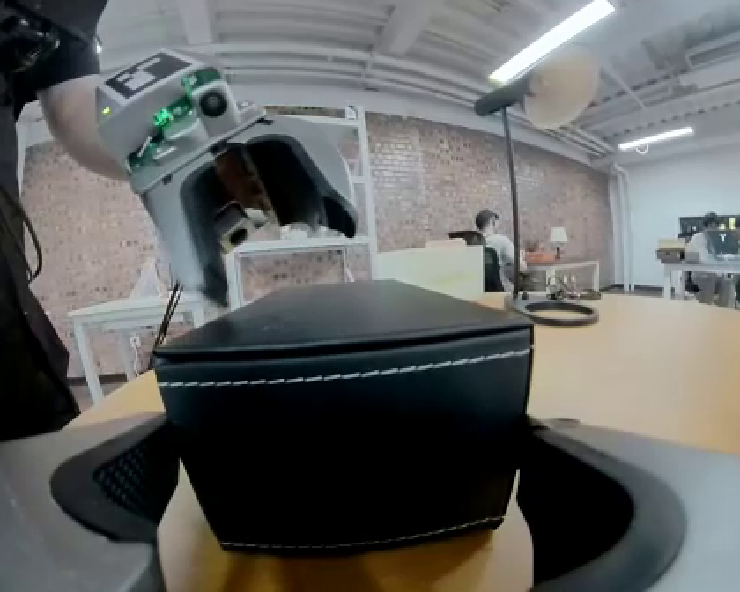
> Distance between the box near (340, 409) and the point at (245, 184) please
~18.7 centimeters
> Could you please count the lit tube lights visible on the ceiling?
There are two lit tube lights on the ceiling.
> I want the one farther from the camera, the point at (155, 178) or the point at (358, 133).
the point at (358, 133)
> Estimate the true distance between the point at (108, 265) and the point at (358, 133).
~233.6 centimeters
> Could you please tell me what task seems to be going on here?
A gripper appears to be grasping or handling a black box on a table.
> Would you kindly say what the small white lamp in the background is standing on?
On a desk by the brick wall.
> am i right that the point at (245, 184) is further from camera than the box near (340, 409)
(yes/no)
yes
